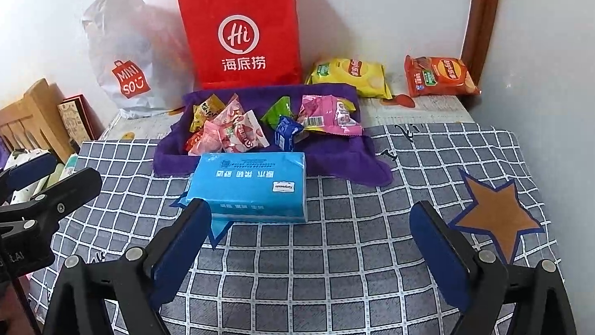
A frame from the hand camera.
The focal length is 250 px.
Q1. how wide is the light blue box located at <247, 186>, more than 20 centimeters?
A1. nope

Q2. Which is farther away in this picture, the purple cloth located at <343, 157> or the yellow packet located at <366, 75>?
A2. Farther: the yellow packet

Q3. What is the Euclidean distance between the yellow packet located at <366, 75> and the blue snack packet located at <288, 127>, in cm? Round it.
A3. Just about 25 centimeters.

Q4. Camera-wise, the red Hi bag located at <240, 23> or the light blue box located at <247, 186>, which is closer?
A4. The light blue box is closest.

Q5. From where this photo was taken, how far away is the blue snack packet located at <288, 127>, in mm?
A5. Estimated at 397 millimeters.

